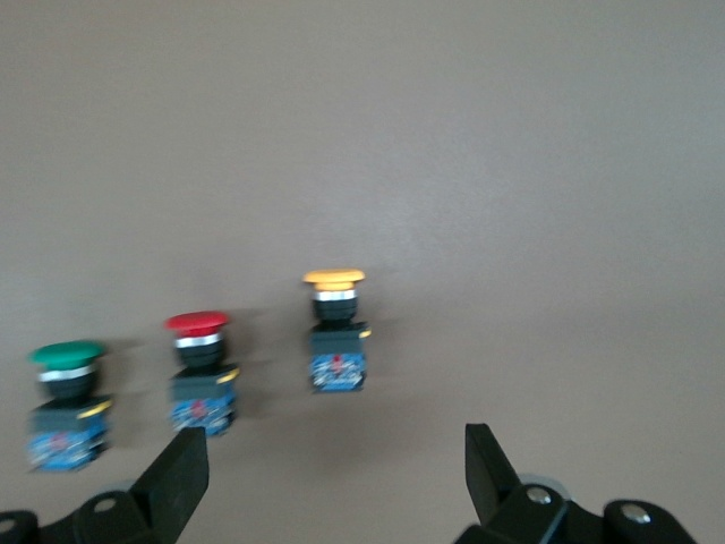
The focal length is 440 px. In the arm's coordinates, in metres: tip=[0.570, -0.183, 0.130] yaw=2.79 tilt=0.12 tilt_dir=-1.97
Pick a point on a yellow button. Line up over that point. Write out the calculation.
Yellow button: pixel (337, 336)
Where the gripper would land: (346, 365)
Error right in the picture ~ -0.006 m
Error up in the picture ~ 0.019 m
Picture right, in the arm's axes = (cos(yaw), sin(yaw)) = (cos(2.79), sin(2.79)) = (-0.939, 0.344)
Picture up, in the arm's axes = (-sin(yaw), cos(yaw)) = (-0.344, -0.939)
Move = error right * picture right + error up * picture up = -0.006 * (-0.939, 0.344) + 0.019 * (-0.344, -0.939) = (-0.001, -0.020) m
Target = tip + move = (0.570, -0.183) + (-0.001, -0.020) = (0.569, -0.203) m
Length of the move = sqrt((-0.001)**2 + (-0.020)**2) = 0.02002 m
Lined up before the move (within 0.02 m)? 0.02002 >= 0.02, so no
